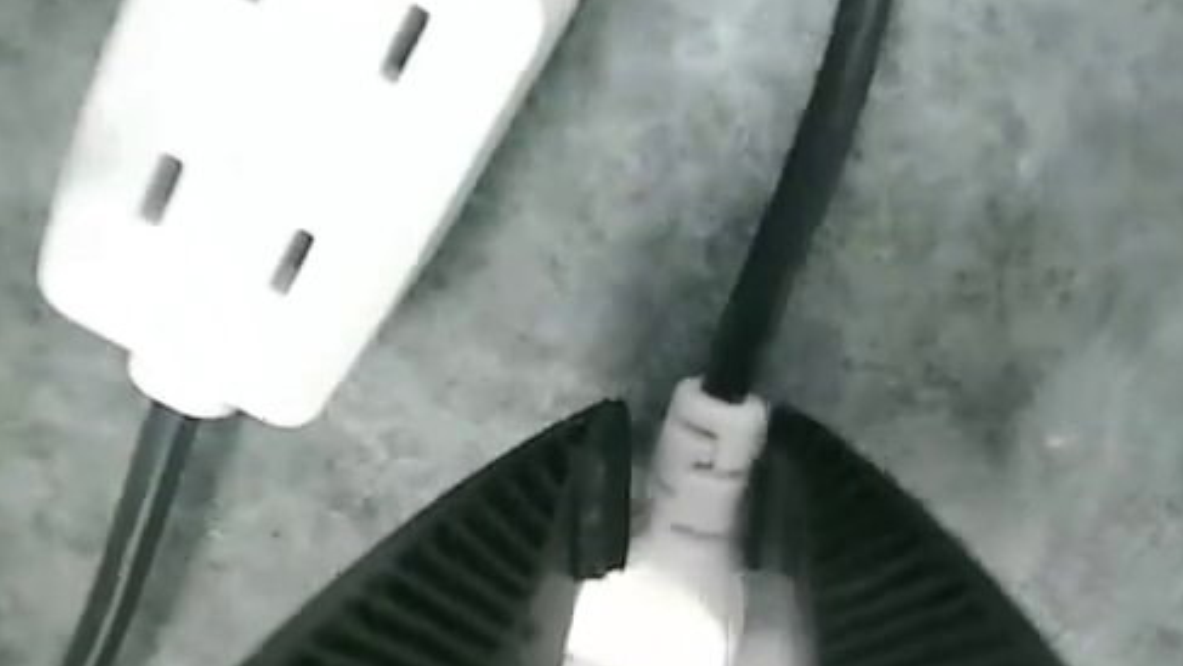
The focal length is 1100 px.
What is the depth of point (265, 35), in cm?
9.8
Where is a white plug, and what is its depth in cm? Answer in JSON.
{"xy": [647, 642], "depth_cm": 12.5}
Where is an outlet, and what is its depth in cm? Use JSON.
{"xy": [287, 98], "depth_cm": 10.0}
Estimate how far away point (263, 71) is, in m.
0.099
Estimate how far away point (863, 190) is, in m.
0.119
